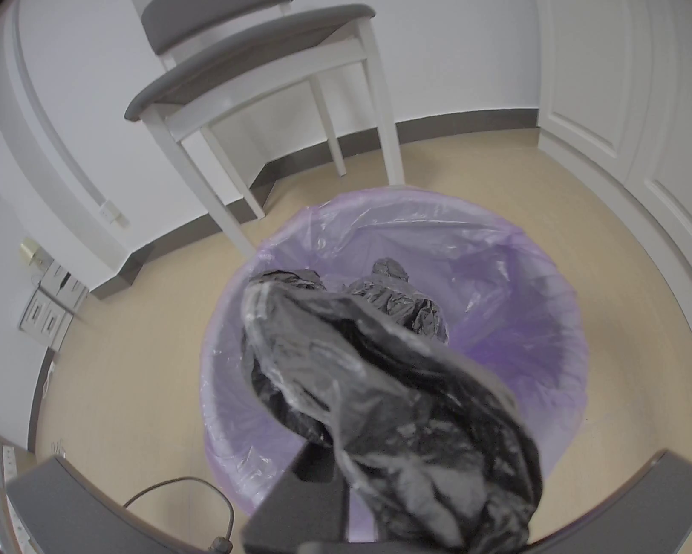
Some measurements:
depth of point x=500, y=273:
13 cm.
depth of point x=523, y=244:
11 cm.
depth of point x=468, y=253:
14 cm.
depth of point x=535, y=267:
10 cm.
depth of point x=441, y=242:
15 cm.
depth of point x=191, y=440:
32 cm.
